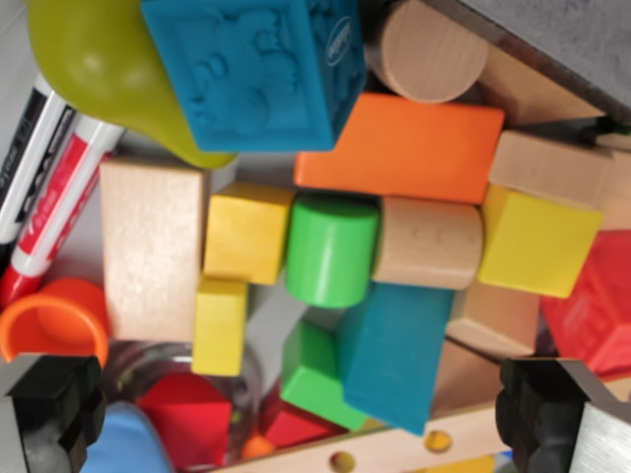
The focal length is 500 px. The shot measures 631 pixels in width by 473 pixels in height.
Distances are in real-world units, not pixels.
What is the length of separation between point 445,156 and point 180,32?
0.415ft

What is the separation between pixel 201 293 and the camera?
22.4 centimetres

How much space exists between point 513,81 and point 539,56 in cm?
5.0

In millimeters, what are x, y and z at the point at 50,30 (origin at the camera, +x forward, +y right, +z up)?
(171, -93, 71)

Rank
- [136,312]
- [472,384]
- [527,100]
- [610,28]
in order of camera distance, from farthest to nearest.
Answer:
[472,384] > [136,312] > [527,100] > [610,28]

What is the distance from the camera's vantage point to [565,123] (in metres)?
0.245

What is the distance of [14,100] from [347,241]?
16.6 centimetres

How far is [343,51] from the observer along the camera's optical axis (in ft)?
0.582

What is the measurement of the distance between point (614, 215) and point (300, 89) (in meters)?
0.173

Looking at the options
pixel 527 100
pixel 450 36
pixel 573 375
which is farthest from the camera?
pixel 527 100

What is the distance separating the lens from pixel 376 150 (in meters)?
0.228

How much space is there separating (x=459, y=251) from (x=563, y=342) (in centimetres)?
8.1

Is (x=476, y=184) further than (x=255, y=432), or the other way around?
(x=255, y=432)

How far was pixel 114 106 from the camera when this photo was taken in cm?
18.8

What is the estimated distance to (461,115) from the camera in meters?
0.224

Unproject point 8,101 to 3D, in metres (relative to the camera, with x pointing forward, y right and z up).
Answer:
(0.230, -0.144, 0.063)

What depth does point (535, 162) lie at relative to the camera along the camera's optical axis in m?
0.209

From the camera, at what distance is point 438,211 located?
232 millimetres

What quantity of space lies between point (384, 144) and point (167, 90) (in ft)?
0.314

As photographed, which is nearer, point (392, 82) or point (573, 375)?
point (573, 375)

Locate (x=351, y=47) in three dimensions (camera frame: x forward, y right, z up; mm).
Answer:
(186, 11, 71)

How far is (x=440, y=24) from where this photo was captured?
0.189m

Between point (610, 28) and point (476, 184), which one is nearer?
point (610, 28)
